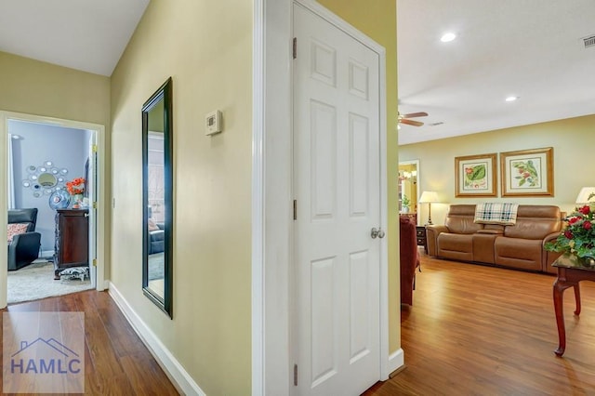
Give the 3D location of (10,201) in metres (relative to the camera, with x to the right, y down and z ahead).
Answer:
(-5.15, 0.06, 5.34)

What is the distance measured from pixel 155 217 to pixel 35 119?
2241 millimetres

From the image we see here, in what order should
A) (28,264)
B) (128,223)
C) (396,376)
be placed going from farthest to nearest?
(28,264)
(128,223)
(396,376)

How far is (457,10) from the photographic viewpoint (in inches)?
92.9

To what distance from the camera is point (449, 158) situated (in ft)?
20.7

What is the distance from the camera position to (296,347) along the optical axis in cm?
136

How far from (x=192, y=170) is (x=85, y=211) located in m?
3.39

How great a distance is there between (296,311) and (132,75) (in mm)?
2758

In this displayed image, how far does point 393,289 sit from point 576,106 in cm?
491

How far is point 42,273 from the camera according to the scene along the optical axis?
4.38 m

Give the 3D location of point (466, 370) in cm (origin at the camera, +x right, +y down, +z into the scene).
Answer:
(109, 111, 192)

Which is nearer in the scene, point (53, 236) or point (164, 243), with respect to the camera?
point (164, 243)

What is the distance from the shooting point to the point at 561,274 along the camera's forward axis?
6.97 feet

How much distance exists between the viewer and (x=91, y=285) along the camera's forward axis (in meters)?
3.76

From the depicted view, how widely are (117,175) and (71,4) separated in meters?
1.59

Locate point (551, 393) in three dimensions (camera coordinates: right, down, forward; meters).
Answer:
(1.45, 1.12, 1.70)

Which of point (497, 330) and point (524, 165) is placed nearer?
point (497, 330)

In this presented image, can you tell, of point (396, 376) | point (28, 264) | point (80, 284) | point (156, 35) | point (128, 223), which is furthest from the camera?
point (28, 264)

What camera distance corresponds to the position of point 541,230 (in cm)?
475

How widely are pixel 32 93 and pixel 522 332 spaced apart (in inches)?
208

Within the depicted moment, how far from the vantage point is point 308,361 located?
1406mm

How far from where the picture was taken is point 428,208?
673cm
